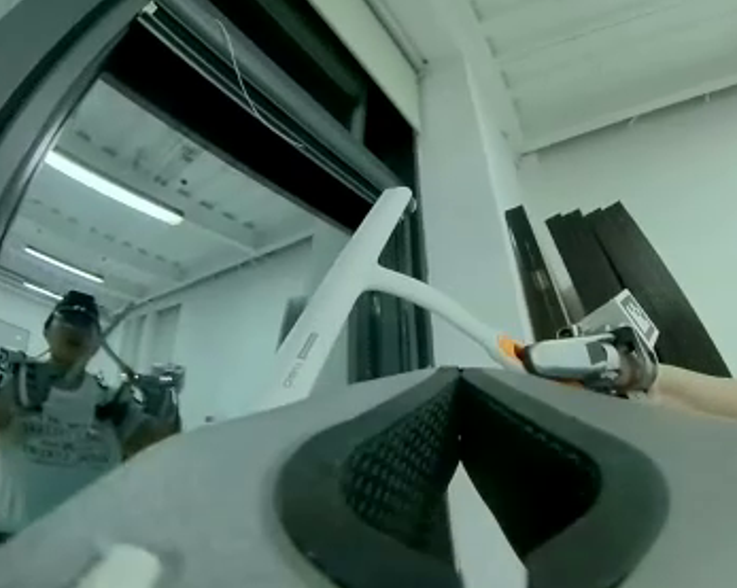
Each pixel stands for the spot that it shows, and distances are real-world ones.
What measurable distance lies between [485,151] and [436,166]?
0.168m

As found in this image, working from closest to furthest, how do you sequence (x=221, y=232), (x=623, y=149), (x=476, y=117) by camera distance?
1. (x=476, y=117)
2. (x=623, y=149)
3. (x=221, y=232)

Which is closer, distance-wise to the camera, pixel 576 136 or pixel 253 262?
pixel 576 136

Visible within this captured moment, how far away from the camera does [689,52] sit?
96.2cm

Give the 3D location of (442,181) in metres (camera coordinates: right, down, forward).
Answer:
(0.222, -0.345, 0.927)

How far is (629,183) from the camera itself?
53.14 inches

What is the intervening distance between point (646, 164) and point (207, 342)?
4371 mm

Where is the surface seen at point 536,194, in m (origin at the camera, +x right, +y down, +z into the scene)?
(1.016, -0.591, 1.709)

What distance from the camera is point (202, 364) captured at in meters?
3.659

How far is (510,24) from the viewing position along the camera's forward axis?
1174 mm

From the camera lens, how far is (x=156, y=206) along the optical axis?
225.4 cm

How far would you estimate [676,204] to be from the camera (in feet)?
3.817

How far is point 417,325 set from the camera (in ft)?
2.709

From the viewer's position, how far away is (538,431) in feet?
0.238

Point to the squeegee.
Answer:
(336,308)

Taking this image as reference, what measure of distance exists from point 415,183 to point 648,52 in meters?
1.850

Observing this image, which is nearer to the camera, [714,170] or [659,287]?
[659,287]

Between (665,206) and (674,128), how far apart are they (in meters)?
0.590
